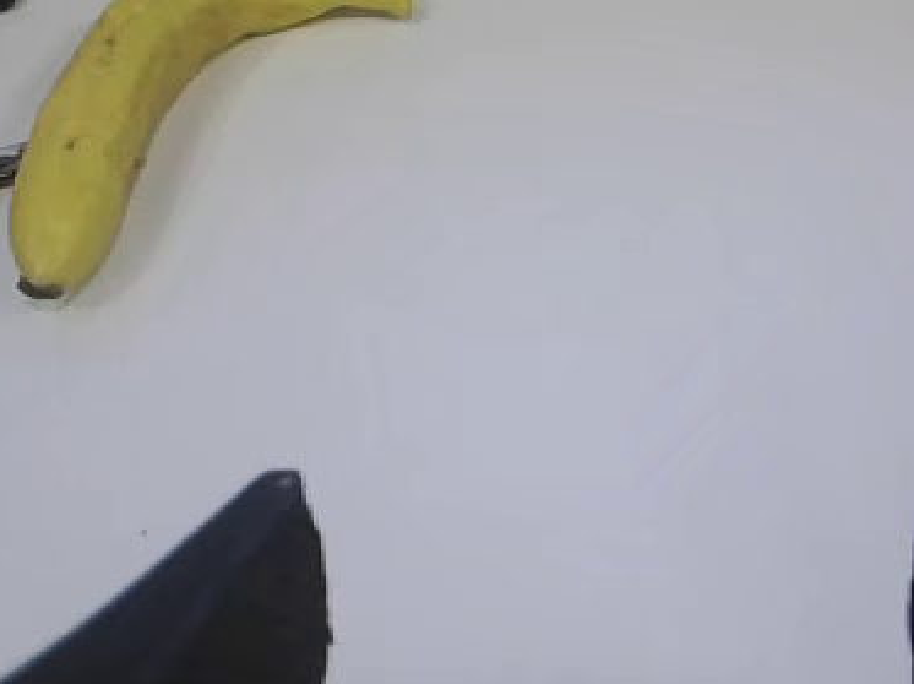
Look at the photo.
1. Quick one: depth of the banana?
Approx. 43.3 cm
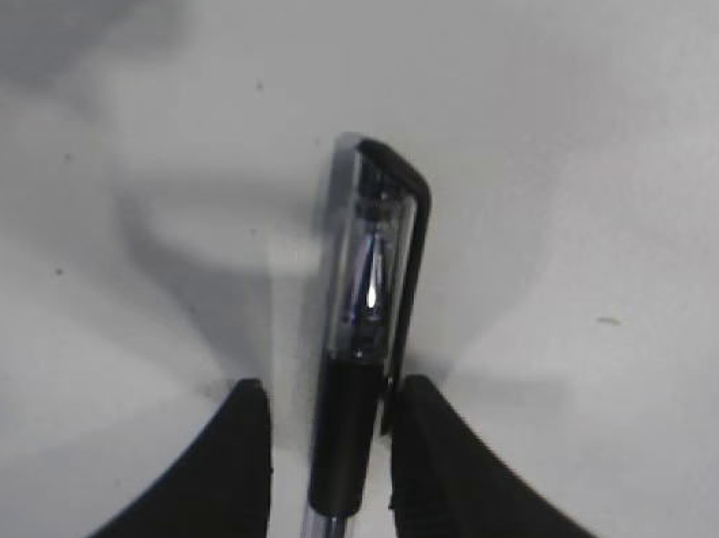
2. Quick one: depth of the pen @ (x=357, y=407)?
Approx. 11.7 cm
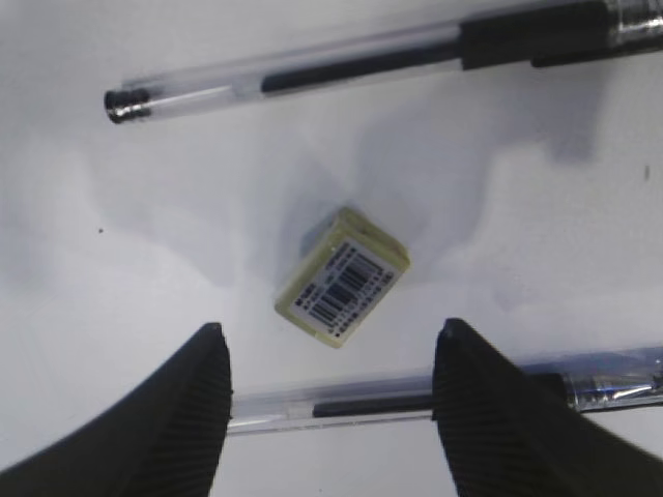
3. Quick one: depth of the barcoded eraser @ (x=343, y=275)?
Approx. 12.9 cm
